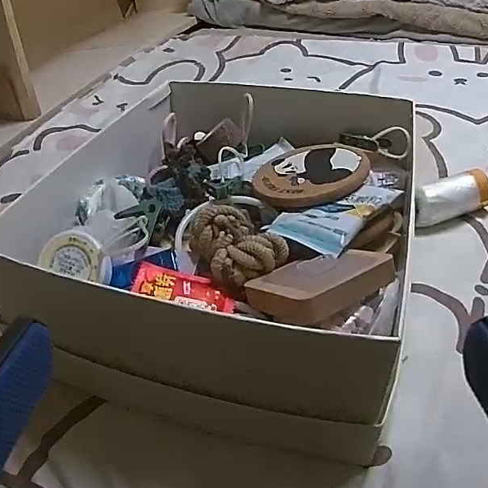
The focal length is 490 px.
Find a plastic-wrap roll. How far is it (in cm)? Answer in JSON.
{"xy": [443, 199], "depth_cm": 44.6}
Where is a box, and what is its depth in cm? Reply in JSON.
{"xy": [279, 385], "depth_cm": 23.9}
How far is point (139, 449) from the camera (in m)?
0.28
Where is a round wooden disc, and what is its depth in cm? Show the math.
Position in the image: (319, 175)
Endpoints: (254, 189), (369, 163)
Size in pixels = sqrt((369 - 254)^2 + (189 - 163)^2) = 118 px
Real size ≈ 9.3 cm
Depth = focal length * real size / size in pixels = 490 * 9.3 / 118 = 38.6 cm
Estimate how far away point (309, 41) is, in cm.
95.6
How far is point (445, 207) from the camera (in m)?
0.45
